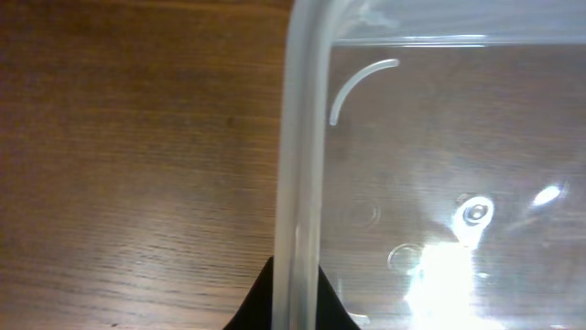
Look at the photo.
In the actual world, the point at 317,17 is how far from the point at 212,296? Answer: Approx. 0.158m.
How far into the scene is the point at 327,61, counting from the camera? Answer: Approx. 0.133m.
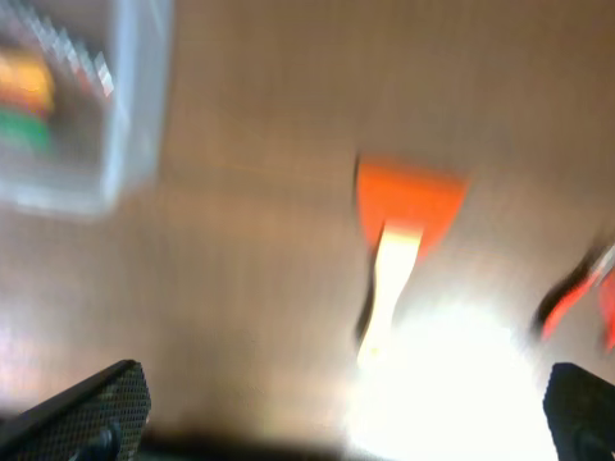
In the actual world, the point at 140,398 is how far from the point at 560,441? Answer: Approx. 0.093m.
How far into the scene is the point at 491,302, counting from the camera? Answer: Approx. 0.379m.
